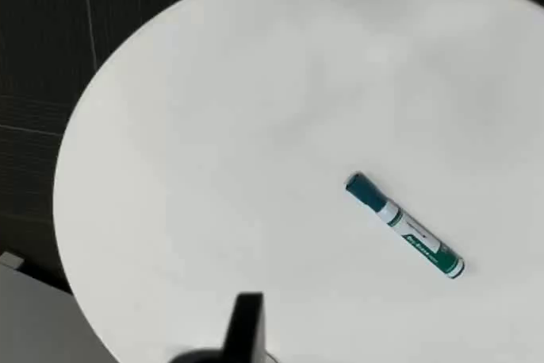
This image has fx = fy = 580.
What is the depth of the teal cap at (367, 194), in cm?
51.4
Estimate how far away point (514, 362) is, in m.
0.61
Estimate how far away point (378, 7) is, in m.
0.42
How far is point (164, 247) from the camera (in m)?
0.58
